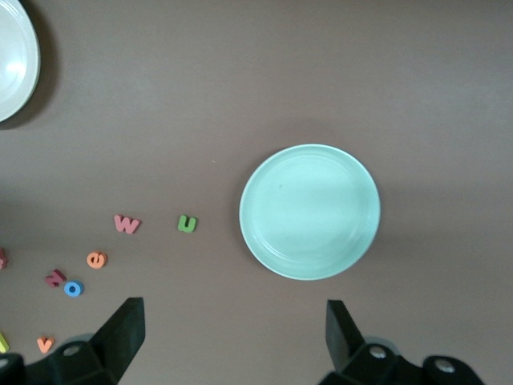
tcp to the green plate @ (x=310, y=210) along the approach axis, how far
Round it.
30 cm
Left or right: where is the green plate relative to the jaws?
Right
